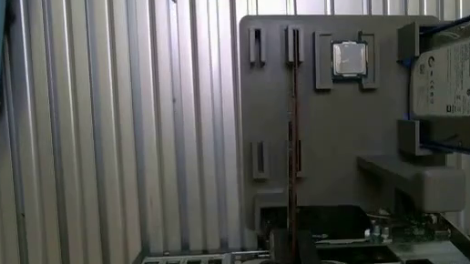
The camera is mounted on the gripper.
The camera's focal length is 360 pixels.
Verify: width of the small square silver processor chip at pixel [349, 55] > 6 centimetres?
no
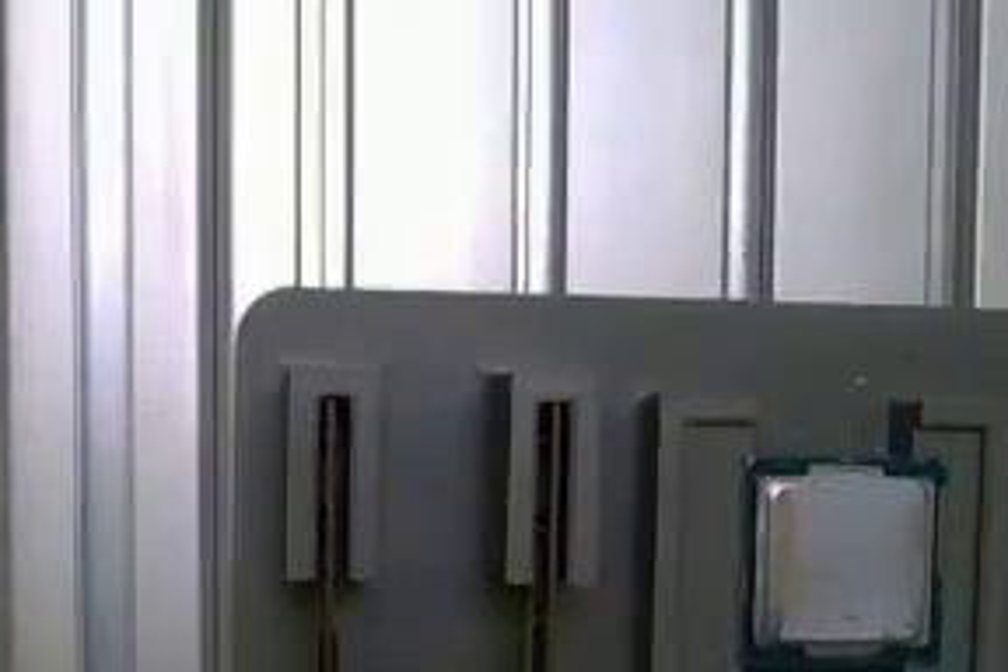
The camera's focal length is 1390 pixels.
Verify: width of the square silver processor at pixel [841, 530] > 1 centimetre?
yes
